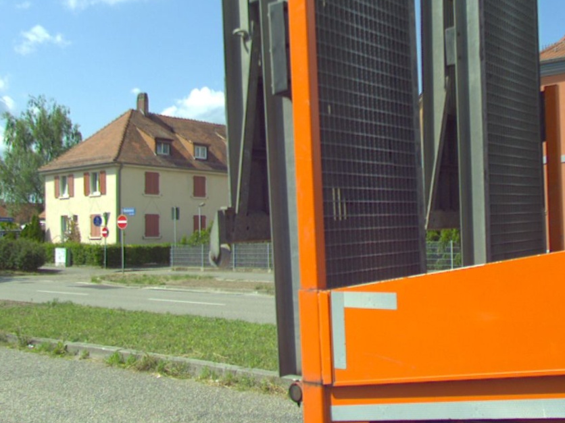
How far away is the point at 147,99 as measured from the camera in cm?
4879

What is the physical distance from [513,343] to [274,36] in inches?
312

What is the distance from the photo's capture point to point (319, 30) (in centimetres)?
226

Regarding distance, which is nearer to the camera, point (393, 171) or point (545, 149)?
point (545, 149)

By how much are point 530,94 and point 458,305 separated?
42.3 feet

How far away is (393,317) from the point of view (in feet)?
44.6

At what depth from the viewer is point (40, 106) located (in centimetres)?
5831

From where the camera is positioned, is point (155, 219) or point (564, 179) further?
point (155, 219)

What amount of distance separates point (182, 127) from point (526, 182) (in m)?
48.2

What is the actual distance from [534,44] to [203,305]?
13523 millimetres

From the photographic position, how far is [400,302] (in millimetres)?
17263

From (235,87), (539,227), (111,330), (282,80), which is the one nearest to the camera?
(282,80)

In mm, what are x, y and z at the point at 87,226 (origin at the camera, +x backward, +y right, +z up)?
(-43900, -12733, -939)

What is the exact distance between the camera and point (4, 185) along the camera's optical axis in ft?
193

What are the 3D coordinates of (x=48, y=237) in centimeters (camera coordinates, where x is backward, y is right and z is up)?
(-4714, -1641, -178)

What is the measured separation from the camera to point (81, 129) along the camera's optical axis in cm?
6102

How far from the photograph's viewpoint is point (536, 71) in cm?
405

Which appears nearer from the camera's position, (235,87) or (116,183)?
(235,87)

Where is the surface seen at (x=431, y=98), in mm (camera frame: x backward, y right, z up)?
(-40106, 8815, 6515)

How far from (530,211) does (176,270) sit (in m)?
30.2

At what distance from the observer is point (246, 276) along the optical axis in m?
28.6

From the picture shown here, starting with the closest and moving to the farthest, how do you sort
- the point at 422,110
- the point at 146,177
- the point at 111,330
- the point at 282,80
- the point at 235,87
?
the point at 282,80 → the point at 235,87 → the point at 111,330 → the point at 422,110 → the point at 146,177

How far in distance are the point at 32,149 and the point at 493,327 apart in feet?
173
